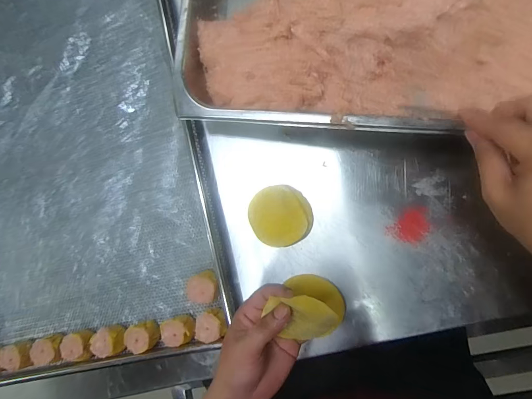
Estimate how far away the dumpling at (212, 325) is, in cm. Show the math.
Edge pixels: (210, 308), (210, 343)
Actual span ≈ 4.4 cm
Span in the image = 343 − 308 = 35 px
Focal length ≈ 320 px
Distance = focal length × actual span / span in the image = 320 × 4.4 / 35 = 40.2 cm
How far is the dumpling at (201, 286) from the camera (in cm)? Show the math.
Edge pixels: (206, 269), (206, 304)
Actual span ≈ 4.5 cm
Span in the image = 304 − 269 = 35 px
Distance = focal length × actual span / span in the image = 320 × 4.5 / 35 = 41.1 cm
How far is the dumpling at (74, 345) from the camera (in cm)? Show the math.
Edge pixels: (59, 346), (89, 345)
Actual span ≈ 4.1 cm
Span in the image = √((89 − 59)² + (346 − 345)²) = 30 px
Distance = focal length × actual span / span in the image = 320 × 4.1 / 30 = 43.7 cm
